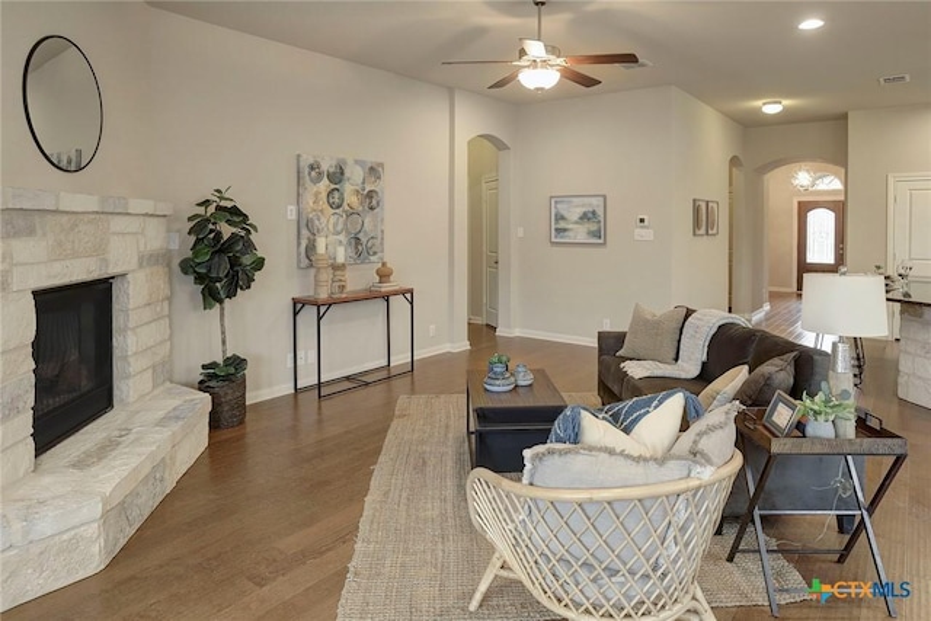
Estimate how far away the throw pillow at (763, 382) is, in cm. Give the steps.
Edge pixels: (734, 398), (795, 368)
Physical size ≈ 30.2 cm
Apparent size = √((795 − 734)² + (398 − 368)²) = 68 px
Focal length ≈ 670 px
Depth = focal length × physical size ÷ apparent size = 670 × 30.2 ÷ 68 = 297.6 cm
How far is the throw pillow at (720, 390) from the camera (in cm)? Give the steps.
Edge pixels: (700, 402), (748, 368)
Physical size ≈ 27.0 cm
Apparent size = √((748 − 700)² + (402 − 368)²) = 59 px
Depth = focal length × physical size ÷ apparent size = 670 × 27.0 ÷ 59 = 306.6 cm
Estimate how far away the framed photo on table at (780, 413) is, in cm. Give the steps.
Edge pixels: (790, 396), (772, 432)
Physical size ≈ 14.8 cm
Apparent size = √((790 − 772)² + (432 − 396)²) = 40 px
Depth = focal length × physical size ÷ apparent size = 670 × 14.8 ÷ 40 = 247.9 cm
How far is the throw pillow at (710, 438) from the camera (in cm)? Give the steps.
Edge pixels: (733, 400), (717, 468)
Physical size ≈ 20.7 cm
Apparent size = √((733 − 717)² + (468 − 400)²) = 70 px
Depth = focal length × physical size ÷ apparent size = 670 × 20.7 ÷ 70 = 198.1 cm
